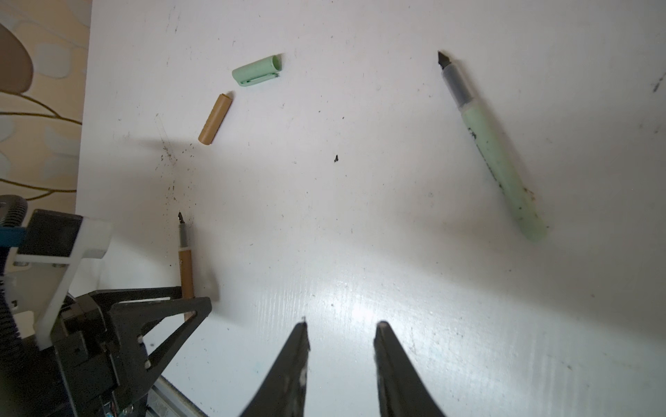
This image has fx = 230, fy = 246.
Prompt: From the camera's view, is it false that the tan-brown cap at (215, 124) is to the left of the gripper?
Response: no

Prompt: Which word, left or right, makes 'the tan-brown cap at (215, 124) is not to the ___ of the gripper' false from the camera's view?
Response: left

